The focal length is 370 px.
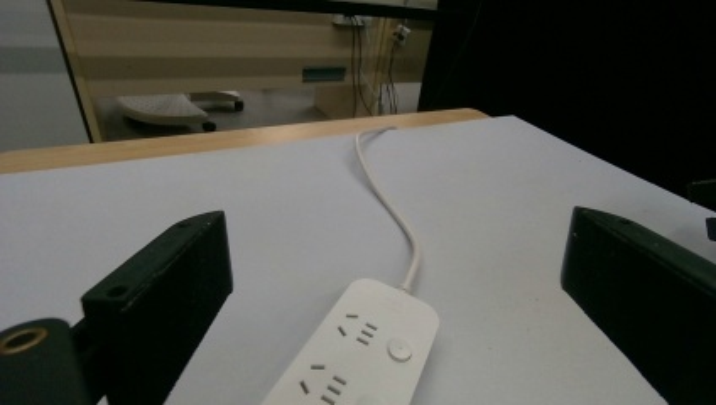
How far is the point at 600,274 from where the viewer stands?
0.272ft

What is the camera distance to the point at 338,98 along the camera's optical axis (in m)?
1.757

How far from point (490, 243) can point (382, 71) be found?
1.485 metres

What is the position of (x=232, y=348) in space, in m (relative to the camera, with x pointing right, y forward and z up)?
(-0.083, 0.241, -0.096)

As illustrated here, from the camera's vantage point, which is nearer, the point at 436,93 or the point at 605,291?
the point at 605,291

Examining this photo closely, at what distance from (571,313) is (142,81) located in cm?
146.4

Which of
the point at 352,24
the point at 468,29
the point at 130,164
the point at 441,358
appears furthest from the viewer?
the point at 352,24

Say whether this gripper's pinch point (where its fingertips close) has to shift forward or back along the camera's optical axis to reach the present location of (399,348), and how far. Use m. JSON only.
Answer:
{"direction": "forward", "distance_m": 0.108}

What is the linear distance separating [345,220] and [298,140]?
187mm

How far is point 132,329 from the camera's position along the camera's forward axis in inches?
2.37

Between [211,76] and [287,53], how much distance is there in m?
0.312

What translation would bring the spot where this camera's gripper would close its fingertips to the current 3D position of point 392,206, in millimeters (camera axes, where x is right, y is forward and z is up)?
(28, 284, 3)

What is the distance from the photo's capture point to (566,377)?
0.256 metres

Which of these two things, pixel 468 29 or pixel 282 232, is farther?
pixel 468 29

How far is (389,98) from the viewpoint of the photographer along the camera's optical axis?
1779mm

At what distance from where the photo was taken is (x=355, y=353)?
215 mm

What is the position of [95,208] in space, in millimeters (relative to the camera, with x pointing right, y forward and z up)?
(-244, 337, -5)

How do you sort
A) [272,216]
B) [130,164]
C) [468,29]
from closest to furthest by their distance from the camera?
[272,216] < [130,164] < [468,29]

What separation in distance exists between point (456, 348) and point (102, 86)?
4.765ft

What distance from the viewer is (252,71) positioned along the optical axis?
1454 millimetres

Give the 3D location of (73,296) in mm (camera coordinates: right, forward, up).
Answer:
(-202, 257, -66)

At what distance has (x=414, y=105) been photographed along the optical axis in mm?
1858

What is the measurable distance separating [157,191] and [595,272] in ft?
1.270

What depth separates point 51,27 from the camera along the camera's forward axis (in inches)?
41.23

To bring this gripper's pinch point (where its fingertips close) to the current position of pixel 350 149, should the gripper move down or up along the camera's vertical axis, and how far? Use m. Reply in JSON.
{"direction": "up", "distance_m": 0.082}

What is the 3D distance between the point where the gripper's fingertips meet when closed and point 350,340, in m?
0.133

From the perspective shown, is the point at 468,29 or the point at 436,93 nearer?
the point at 468,29
